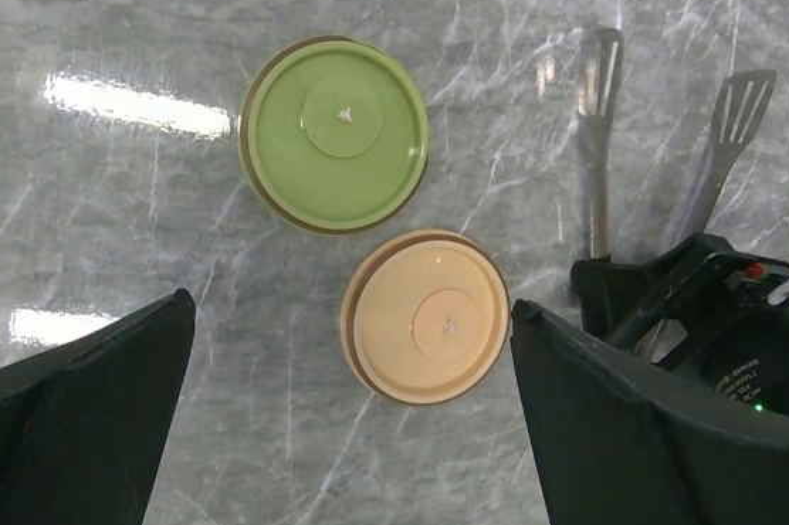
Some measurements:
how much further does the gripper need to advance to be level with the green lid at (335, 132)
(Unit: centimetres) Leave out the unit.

16.8

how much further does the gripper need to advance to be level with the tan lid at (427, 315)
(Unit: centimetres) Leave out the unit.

10.7

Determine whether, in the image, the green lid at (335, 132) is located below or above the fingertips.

above

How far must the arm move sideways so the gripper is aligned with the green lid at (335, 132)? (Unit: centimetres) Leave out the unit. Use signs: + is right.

-1.7

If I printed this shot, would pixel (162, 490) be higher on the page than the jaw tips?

no

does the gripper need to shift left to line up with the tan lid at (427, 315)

no

